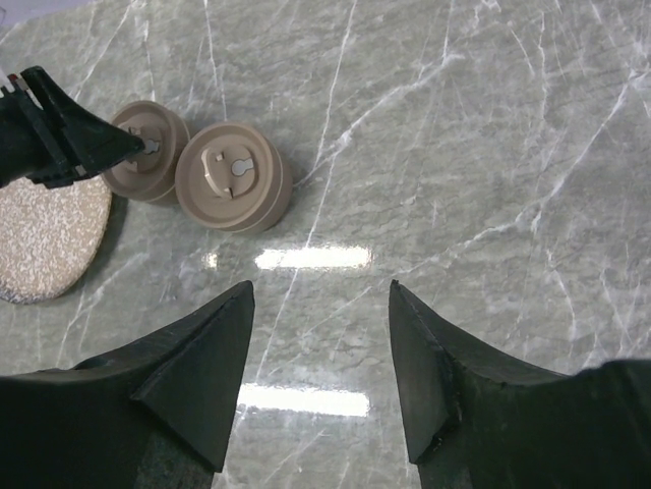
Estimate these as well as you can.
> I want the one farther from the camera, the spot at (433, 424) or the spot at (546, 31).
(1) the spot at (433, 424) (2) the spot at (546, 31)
2
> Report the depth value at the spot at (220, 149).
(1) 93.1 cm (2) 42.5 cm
2
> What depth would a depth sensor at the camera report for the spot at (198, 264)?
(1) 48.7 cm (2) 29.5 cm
1
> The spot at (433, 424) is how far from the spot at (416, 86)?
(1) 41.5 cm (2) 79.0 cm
1
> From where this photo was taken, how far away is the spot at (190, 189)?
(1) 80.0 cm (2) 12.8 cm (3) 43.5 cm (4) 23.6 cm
3
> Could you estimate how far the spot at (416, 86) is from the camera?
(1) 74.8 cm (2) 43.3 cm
2
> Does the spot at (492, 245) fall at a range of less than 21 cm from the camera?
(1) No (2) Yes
1
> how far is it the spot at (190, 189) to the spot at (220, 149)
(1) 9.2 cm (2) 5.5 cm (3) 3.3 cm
2
